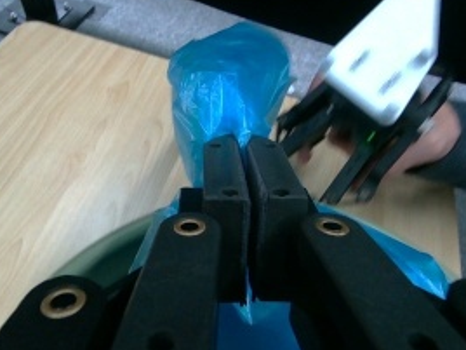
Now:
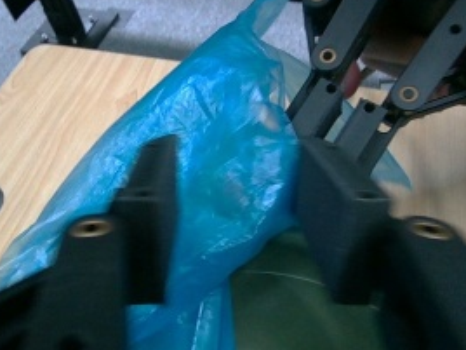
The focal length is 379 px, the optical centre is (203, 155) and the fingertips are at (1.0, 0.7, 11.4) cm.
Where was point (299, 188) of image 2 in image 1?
[359, 164]
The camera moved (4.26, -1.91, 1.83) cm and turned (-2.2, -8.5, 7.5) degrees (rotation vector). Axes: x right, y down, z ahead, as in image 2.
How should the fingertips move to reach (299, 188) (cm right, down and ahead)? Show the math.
In image 1: (359, 164)
Lens distortion: small
With the camera's turn undone = (359, 164) rotated by (2.2, 8.5, -7.5) degrees = (428, 124)
Parallax in x = 428 − 299 = 129 px
Pixels from centre = 428 − 203 = 225 px
Depth = (focal length × move right − pixels from centre × move ahead) ÷ parallax = (379 × 4.26 − 225 × 1.83) ÷ 129 = (1614.54 − 411.75) ÷ 129 = 1202.79 ÷ 129 = 9.3 cm
Right of the camera = (x − centre x) × depth ÷ focal length = (299 − 203) × 9.3 ÷ 379 = 2.4 cm
Down from the camera = (y − centre y) × depth ÷ focal length = (188 − 155) × 9.3 ÷ 379 = 0.8 cm
Offset = (right, down, depth) − fingertips = (2.4, 0.8, 9.3) − (1.0, 0.7, 11.4) = (1.4, 0.1, -2.1) cm
Is that point where the fingertips would close? yes
